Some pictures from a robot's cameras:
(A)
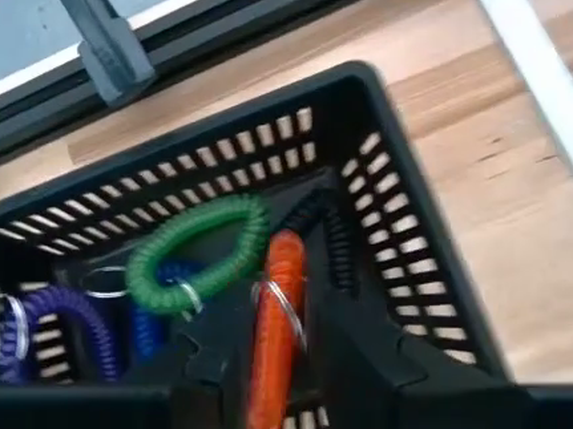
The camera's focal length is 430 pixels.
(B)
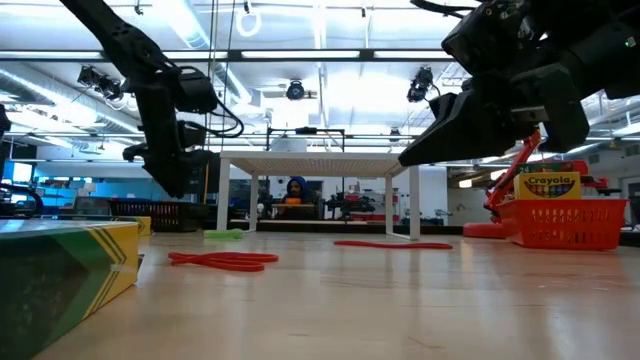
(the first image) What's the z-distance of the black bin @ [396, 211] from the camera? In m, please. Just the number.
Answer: 0.142
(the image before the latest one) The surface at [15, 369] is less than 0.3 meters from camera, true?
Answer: Yes.
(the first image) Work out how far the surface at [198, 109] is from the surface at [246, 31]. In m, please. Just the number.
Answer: 0.040
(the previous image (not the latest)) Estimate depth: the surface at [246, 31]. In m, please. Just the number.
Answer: 0.189
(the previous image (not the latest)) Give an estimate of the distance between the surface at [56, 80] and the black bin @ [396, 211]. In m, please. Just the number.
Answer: 0.155
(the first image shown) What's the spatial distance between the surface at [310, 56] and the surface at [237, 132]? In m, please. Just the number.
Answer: 0.075
